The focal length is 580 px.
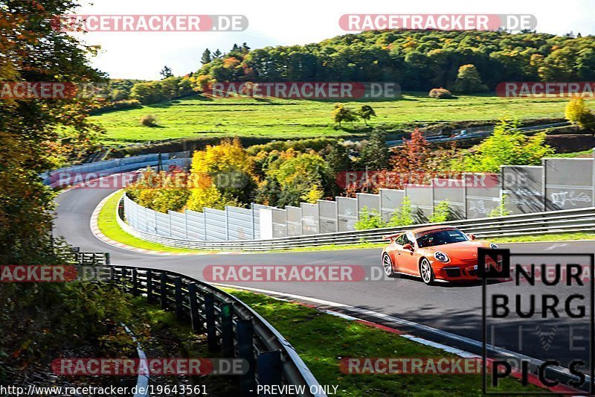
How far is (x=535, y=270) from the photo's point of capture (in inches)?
527

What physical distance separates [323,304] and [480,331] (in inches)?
195

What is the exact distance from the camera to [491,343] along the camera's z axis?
8914mm

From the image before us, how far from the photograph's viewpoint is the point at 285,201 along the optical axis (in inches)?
1946

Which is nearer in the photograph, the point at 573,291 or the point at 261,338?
the point at 261,338

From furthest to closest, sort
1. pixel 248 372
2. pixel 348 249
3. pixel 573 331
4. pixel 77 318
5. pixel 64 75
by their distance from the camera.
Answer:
pixel 348 249 → pixel 64 75 → pixel 77 318 → pixel 573 331 → pixel 248 372

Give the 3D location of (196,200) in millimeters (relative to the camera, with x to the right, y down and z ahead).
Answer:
(-9961, 221, 57438)

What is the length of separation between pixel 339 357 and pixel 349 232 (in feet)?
66.1

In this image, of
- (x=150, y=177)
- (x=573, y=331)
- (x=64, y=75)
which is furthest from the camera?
(x=150, y=177)

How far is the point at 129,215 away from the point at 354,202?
40.1m

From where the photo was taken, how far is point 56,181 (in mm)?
79688

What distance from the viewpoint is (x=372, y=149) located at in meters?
61.3

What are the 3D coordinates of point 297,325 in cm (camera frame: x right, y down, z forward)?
(-1, 243, 1112)

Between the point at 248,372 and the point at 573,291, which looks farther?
the point at 573,291

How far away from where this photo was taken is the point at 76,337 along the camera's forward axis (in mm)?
10547

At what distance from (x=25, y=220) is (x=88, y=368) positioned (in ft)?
9.27

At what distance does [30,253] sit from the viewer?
10.2m

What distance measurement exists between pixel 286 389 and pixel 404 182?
41559 mm

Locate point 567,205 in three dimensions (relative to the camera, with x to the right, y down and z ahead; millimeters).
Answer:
(9141, 227, 19703)

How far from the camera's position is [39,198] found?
1138cm

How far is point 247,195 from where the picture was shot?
59.3 metres

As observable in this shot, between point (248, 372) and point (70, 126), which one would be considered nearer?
point (248, 372)

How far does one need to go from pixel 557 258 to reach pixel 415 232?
344cm
